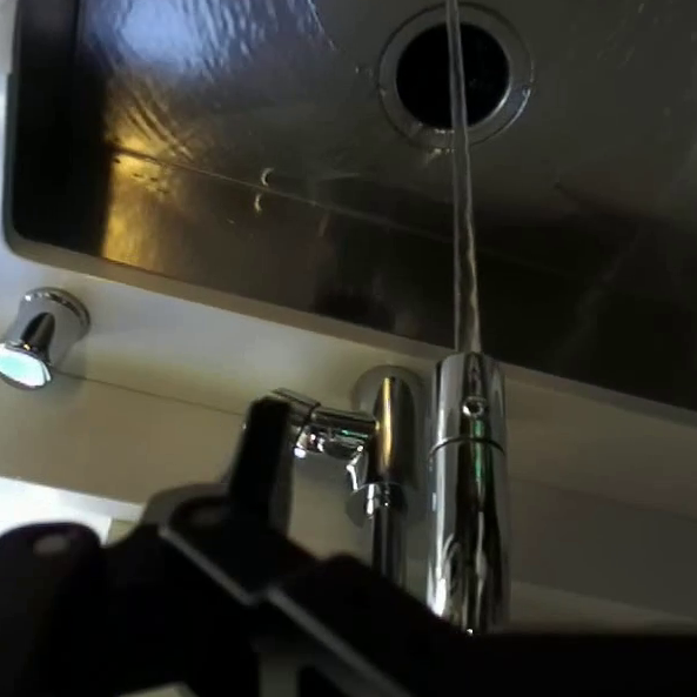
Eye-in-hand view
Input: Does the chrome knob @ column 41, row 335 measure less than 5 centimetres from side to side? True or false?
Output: true
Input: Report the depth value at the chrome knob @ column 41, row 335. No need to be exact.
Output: ~56 centimetres
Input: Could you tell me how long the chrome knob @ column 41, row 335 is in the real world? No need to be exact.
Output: ~7 centimetres
